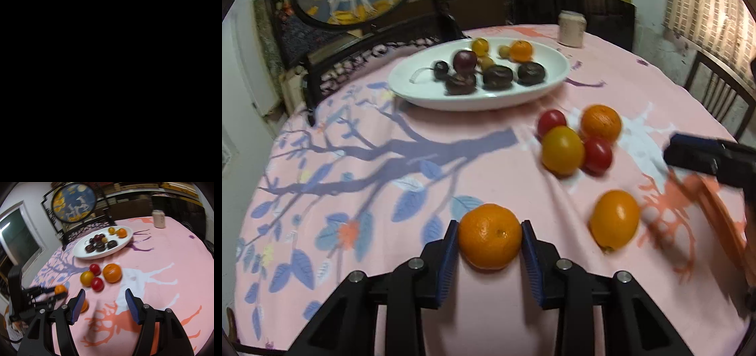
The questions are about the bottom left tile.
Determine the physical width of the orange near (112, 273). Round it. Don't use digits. four centimetres
